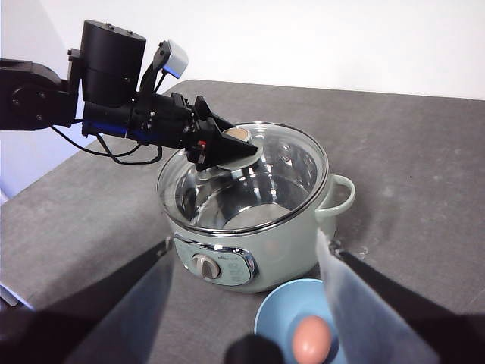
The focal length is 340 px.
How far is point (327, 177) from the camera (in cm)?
42.5
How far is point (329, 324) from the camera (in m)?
0.407
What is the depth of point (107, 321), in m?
0.079
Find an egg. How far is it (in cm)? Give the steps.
Location: (311, 340)
Opposite edges: (292, 339), (332, 339)
Span in pixels = 332 − 292 = 40 px
Real span ≈ 4.4 cm
Distance from the camera = focal length × real span / span in pixels = 340 × 4.4 / 40 = 37.4 cm
